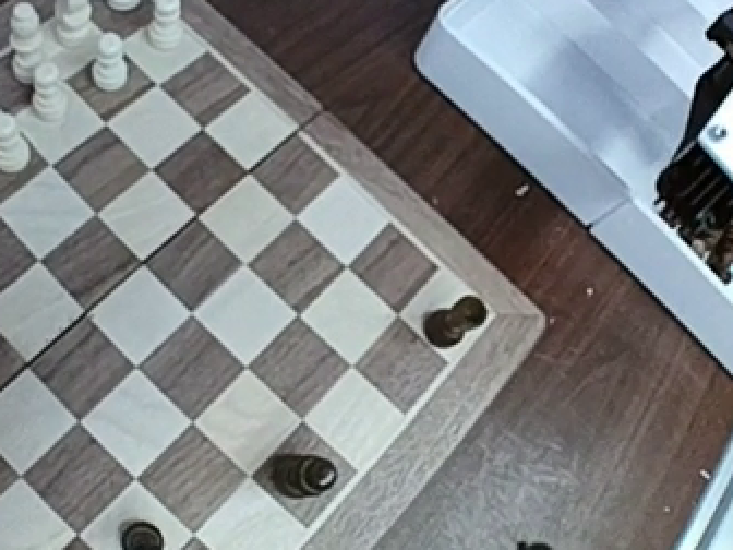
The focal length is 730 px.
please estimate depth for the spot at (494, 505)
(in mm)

320 mm.

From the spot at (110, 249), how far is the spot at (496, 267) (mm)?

185 mm.

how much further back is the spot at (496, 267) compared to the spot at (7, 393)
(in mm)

112 mm.

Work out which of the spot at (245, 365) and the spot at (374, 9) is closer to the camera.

The spot at (245, 365).

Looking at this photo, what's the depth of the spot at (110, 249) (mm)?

280 mm.

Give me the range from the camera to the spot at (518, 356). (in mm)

321 mm.

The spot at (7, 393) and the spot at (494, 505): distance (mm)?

211 mm.

